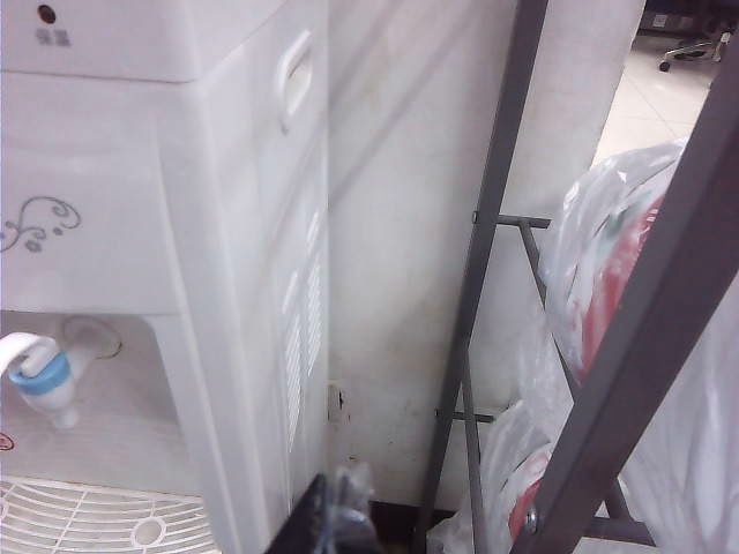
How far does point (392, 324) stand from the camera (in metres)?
0.62

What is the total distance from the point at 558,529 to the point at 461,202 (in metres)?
0.34

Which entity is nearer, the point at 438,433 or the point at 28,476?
the point at 28,476

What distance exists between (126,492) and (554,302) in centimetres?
34.9

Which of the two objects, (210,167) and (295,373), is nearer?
(210,167)

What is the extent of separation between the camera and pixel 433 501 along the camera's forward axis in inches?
29.91

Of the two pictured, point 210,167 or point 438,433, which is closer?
point 210,167

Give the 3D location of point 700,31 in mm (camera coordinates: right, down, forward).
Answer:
(1993, -1499, 3226)

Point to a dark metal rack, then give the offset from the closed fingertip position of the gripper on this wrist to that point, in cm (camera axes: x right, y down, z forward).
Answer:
[478,256], offset (11.1, -5.6, 42.5)

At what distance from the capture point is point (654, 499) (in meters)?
0.23

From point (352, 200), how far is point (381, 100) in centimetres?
10.3

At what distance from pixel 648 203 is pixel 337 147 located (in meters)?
0.28

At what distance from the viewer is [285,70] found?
0.968 ft

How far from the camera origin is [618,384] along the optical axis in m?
0.18

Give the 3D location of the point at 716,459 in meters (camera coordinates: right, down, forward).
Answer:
(0.117, 0.063, 0.181)

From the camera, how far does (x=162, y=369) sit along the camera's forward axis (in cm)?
30.0

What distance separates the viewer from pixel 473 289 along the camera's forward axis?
545 millimetres

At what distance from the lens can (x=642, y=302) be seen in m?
0.16
